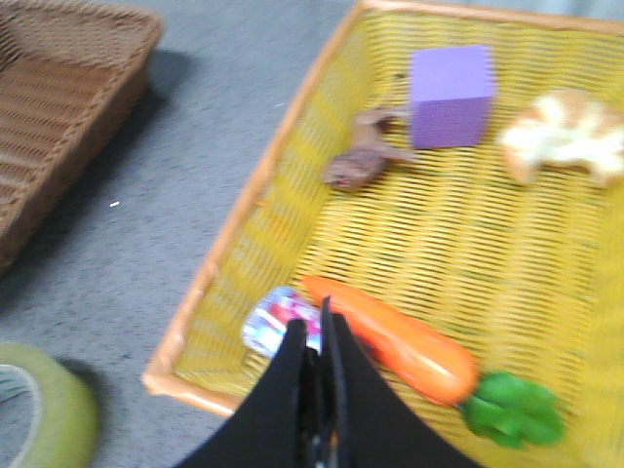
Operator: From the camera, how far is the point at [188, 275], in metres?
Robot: About 0.392 m.
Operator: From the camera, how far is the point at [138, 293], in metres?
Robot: About 0.387 m.
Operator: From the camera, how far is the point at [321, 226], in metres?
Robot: About 0.402 m.
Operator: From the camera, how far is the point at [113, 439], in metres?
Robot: About 0.325 m.
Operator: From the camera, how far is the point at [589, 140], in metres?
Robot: About 0.375 m.
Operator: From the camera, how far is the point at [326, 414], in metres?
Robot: About 0.098 m.
